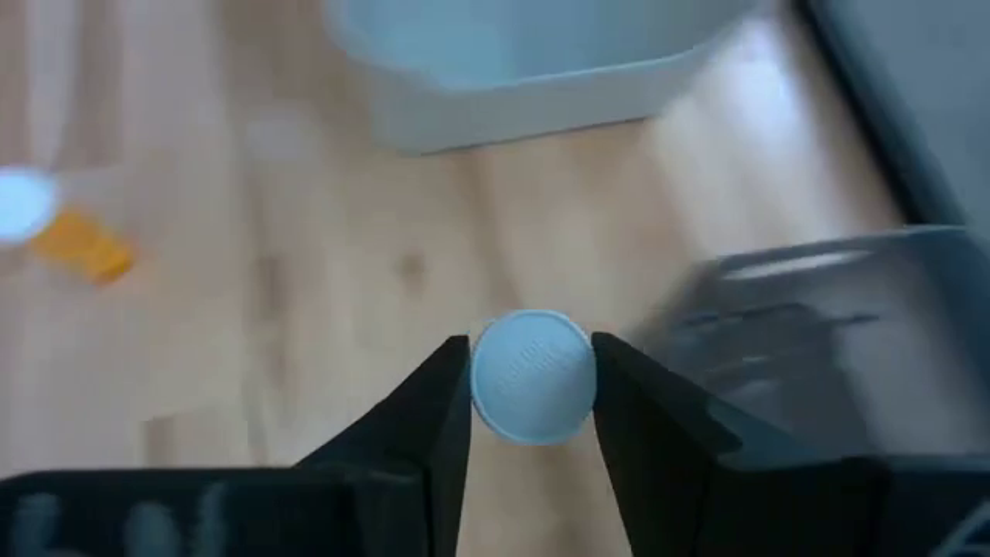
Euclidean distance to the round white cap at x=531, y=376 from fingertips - 1.3 centimetres
